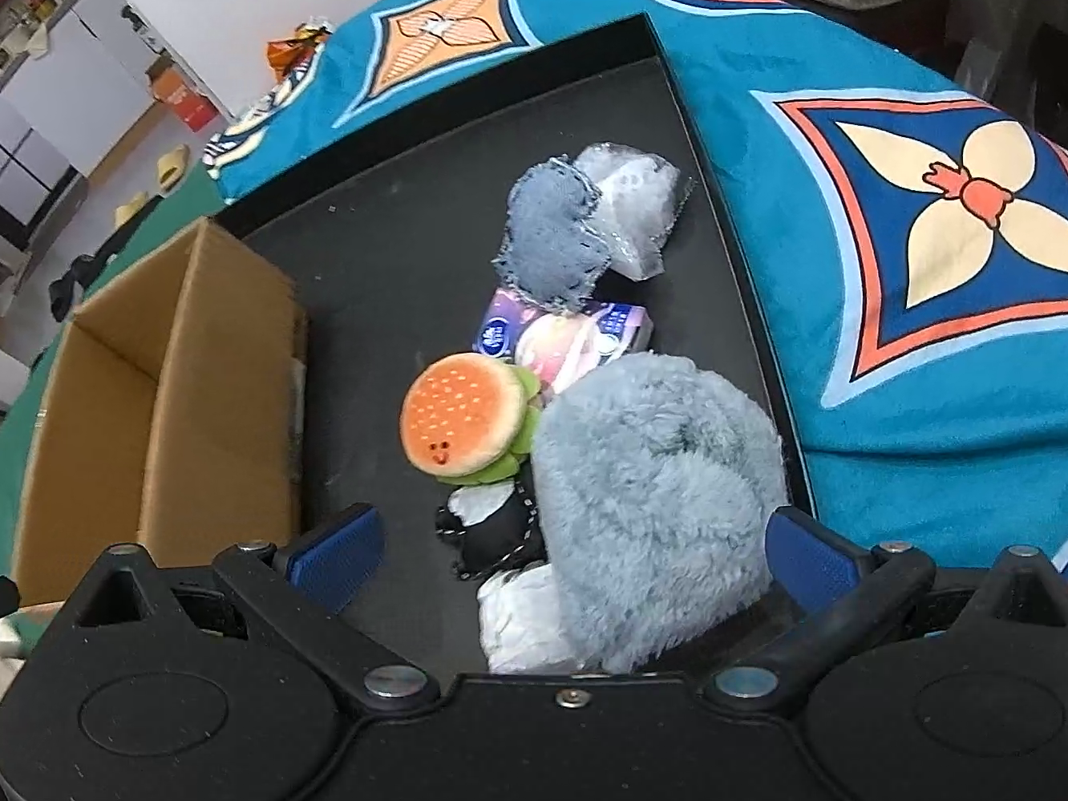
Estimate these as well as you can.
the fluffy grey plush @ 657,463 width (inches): 3
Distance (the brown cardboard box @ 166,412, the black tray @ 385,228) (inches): 7
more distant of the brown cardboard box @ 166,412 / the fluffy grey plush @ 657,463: brown cardboard box
